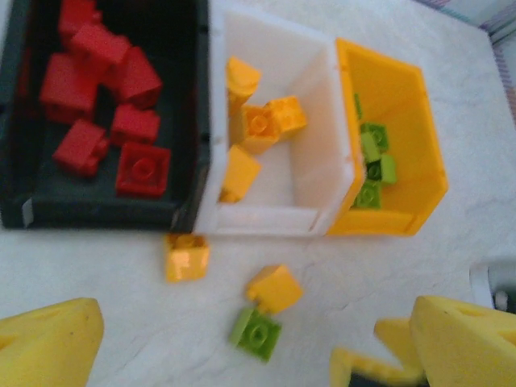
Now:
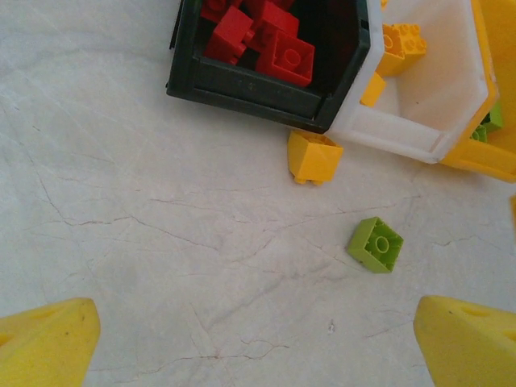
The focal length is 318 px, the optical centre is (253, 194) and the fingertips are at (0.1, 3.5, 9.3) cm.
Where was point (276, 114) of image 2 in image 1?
[133, 226]
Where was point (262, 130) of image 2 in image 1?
[133, 231]
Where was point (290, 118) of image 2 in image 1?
[148, 227]
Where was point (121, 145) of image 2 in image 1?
out of view
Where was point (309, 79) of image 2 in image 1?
[163, 188]
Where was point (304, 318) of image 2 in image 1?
out of view
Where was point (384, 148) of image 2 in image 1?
[260, 235]
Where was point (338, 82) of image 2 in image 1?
[188, 192]
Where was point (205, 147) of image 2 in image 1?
[65, 264]
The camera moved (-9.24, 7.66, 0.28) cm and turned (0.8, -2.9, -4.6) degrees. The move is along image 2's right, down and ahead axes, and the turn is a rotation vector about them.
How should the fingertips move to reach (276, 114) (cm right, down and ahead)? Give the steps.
In image 1: (133, 226)
Lens distortion: small
Without the rotation = (133, 226) rotated by (-0.8, 2.9, 4.6) degrees = (149, 221)
Shift in x = 149 - 276 = -127 px
Pixels from centre = 149 - 253 = -104 px
Depth = (focal length * move right - pixels from centre * move ahead) / shift = (318 * (-9.24) - (-104) * 0.28) / (-127) = (-2938.32 - (-29.12)) / (-127) = -2909.2 / (-127) = 22.9 cm
Right of the camera = (x - centre x) * depth / focal length = (276 - 253) * 22.9 / 318 = 1.7 cm
Down from the camera = (y - centre y) * depth / focal length = (114 - 194) * 22.9 / 318 = -5.8 cm
From the fingertips = (right, down, depth) - fingertips = (1.7, -5.8, 22.9) - (0.1, 3.5, 9.3) = (1.6, -9.3, 13.6) cm
Would closing now pinch that exact spot? no
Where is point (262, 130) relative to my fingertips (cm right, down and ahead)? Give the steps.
In image 1: (133, 231)
Lens distortion: small
Without the rotation = (133, 231) rotated by (-0.8, 2.9, 4.6) degrees = (148, 226)
Shift in x = 148 - 262 = -114 px
Pixels from centre = 148 - 253 = -105 px
Depth = (focal length * move right - pixels from centre * move ahead) / shift = (318 * (-9.24) - (-105) * 0.28) / (-114) = (-2938.32 - (-29.4)) / (-114) = -2908.92 / (-114) = 25.5 cm
Right of the camera = (x - centre x) * depth / focal length = (262 - 253) * 25.5 / 318 = 0.7 cm
Down from the camera = (y - centre y) * depth / focal length = (130 - 194) * 25.5 / 318 = -5.1 cm
From the fingertips = (right, down, depth) - fingertips = (0.7, -5.1, 25.5) - (0.1, 3.5, 9.3) = (0.6, -8.6, 16.2) cm
Would closing now pinch that exact spot? no
